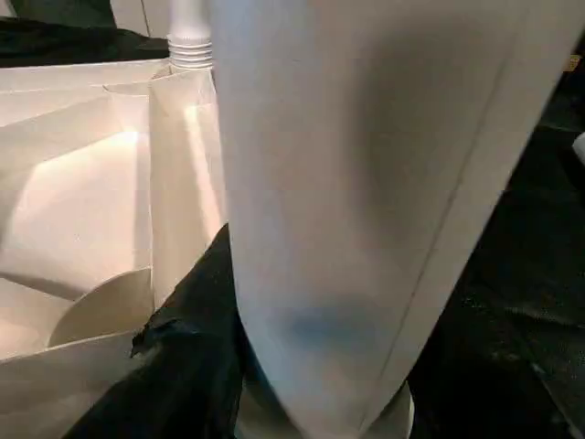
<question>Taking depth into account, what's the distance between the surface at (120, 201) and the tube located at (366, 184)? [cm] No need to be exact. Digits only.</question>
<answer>23</answer>
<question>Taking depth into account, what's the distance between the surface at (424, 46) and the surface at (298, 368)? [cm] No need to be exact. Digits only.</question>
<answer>6</answer>
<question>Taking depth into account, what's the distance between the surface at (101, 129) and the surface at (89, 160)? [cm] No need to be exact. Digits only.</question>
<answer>4</answer>
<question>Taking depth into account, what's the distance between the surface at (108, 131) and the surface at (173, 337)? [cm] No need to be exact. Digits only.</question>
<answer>29</answer>
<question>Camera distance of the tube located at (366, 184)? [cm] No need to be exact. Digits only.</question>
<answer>5</answer>
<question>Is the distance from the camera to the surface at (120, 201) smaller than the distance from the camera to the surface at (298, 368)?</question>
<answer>no</answer>
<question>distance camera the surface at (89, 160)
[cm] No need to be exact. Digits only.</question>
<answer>27</answer>
